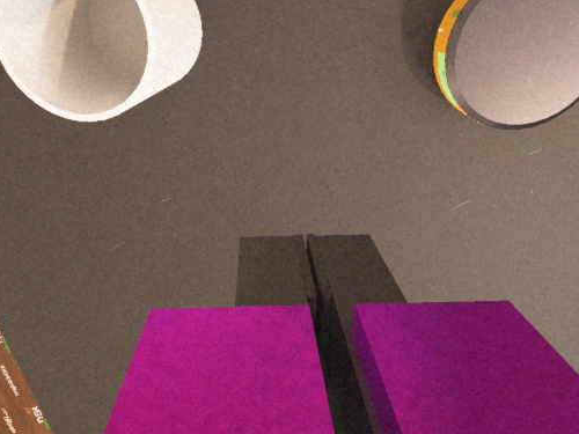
How much distance separates the camera from the spot at (x=432, y=255)?
Answer:
about 344 mm
Which sits further from the lens, the spot at (x=197, y=215) or the mug @ (x=93, y=32)?
Answer:
the spot at (x=197, y=215)
Camera distance of the can @ (x=523, y=43)?
Answer:
about 253 mm
